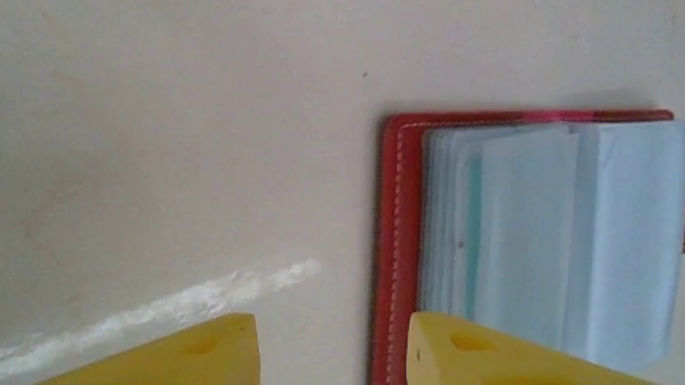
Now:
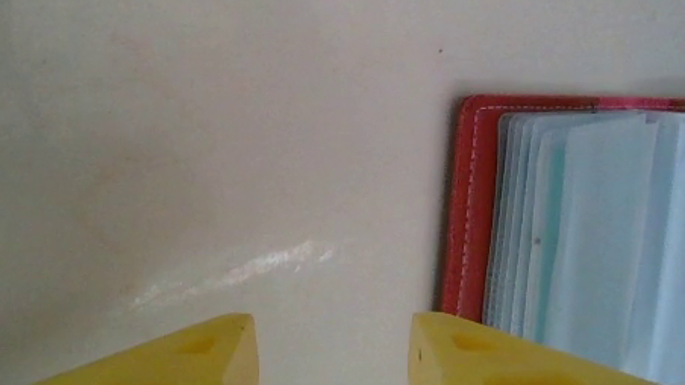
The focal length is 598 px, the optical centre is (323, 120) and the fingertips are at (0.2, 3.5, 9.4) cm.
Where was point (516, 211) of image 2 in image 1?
[440, 219]
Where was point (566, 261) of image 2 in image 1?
[490, 264]
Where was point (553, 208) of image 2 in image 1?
[474, 215]
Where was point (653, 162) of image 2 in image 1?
[577, 170]
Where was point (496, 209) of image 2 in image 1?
[422, 218]
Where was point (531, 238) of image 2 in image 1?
[454, 243]
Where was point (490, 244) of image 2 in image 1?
[418, 250]
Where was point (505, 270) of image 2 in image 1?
[433, 273]
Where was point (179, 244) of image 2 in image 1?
[123, 258]
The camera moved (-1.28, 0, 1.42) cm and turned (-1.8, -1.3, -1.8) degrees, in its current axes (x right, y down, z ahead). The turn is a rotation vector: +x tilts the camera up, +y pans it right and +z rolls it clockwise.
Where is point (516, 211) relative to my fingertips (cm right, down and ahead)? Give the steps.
Same point in image 1: (440, 219)
Lens distortion: small
Corrected for the turn = (440, 219) rotated by (1.8, 1.3, 1.8) degrees = (451, 204)
Shift in x = 451 − 516 = -65 px
Pixels from centre = 451 − 323 = 128 px
Depth = (focal length × move right − pixels from centre × move ahead) ÷ shift = (598 × (-1.28) − 128 × 1.42) ÷ (-65) = (-765.44 − 181.76) ÷ (-65) = -947.2 ÷ (-65) = 14.6 cm
Right of the camera = (x − centre x) × depth ÷ focal length = (516 − 323) × 14.6 ÷ 598 = 4.7 cm
Down from the camera = (y − centre y) × depth ÷ focal length = (211 − 120) × 14.6 ÷ 598 = 2.2 cm
Offset = (right, down, depth) − fingertips = (4.7, 2.2, 14.6) − (0.2, 3.5, 9.4) = (4.5, -1.3, 5.2) cm
Is that point where the fingertips would close? no
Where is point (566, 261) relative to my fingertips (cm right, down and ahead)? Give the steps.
Same point in image 1: (490, 264)
Lens distortion: small
Corrected for the turn = (490, 264) rotated by (1.8, 1.3, 1.8) degrees = (499, 251)
Shift in x = 499 − 566 = -67 px
Pixels from centre = 499 − 323 = 176 px
Depth = (focal length × move right − pixels from centre × move ahead) ÷ shift = (598 × (-1.28) − 176 × 1.42) ÷ (-67) = (-765.44 − 249.92) ÷ (-67) = -1015.36 ÷ (-67) = 15.2 cm
Right of the camera = (x − centre x) × depth ÷ focal length = (566 − 323) × 15.2 ÷ 598 = 6.2 cm
Down from the camera = (y − centre y) × depth ÷ focal length = (261 − 120) × 15.2 ÷ 598 = 3.6 cm
Offset = (right, down, depth) − fingertips = (6.2, 3.6, 15.2) − (0.2, 3.5, 9.4) = (6.0, 0.1, 5.8) cm
Is that point where the fingertips would close? no
